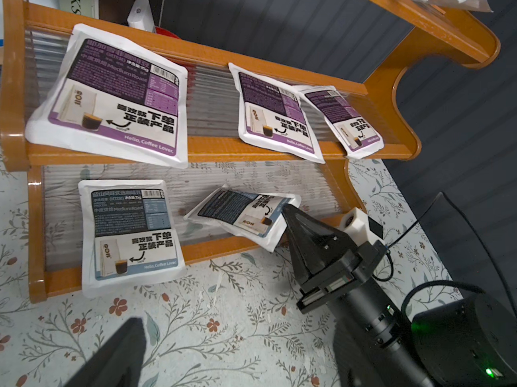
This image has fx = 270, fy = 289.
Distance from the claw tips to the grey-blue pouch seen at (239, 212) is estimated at 23 centimeters.
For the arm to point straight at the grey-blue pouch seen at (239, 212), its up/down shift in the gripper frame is 9 centimeters down.
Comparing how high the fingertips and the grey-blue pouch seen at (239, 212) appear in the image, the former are lower.
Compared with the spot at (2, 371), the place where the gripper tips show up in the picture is higher.
